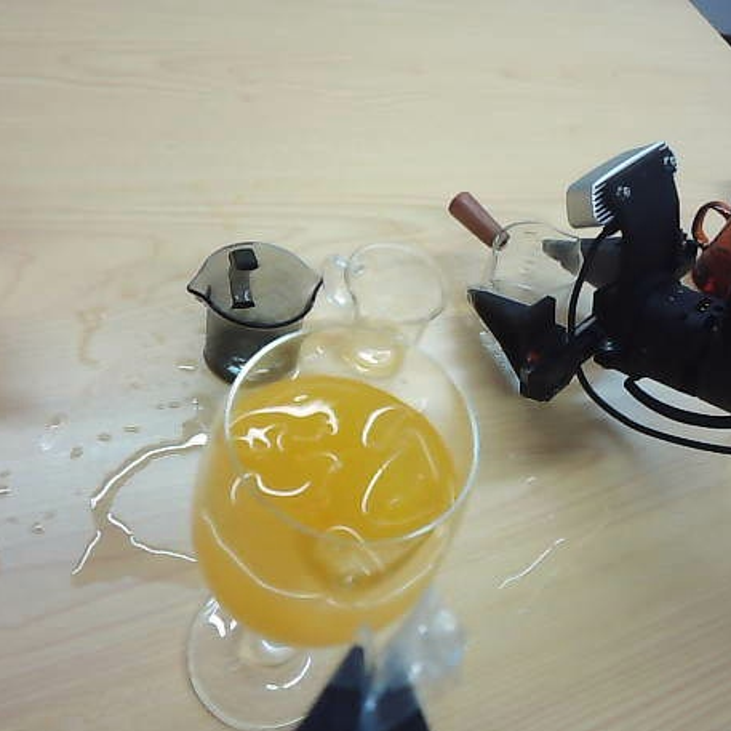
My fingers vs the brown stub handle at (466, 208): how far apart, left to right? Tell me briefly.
0.8 inches right.
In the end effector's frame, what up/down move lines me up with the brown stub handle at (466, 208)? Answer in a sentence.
The gripper should go 2.2 inches down.
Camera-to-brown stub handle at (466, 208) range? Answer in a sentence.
I'd say 19.6 inches.
